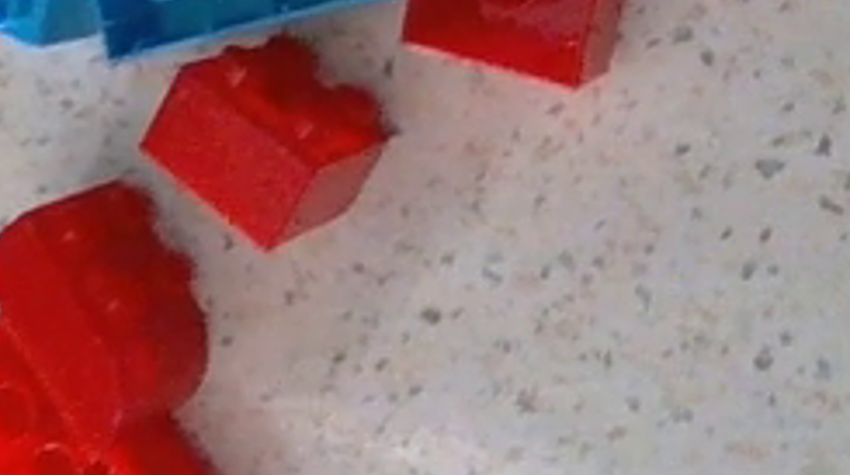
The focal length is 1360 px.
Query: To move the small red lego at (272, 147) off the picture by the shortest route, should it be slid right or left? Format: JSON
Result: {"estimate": "left"}
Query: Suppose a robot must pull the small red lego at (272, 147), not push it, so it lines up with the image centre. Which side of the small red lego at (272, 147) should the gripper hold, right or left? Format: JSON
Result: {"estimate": "right"}
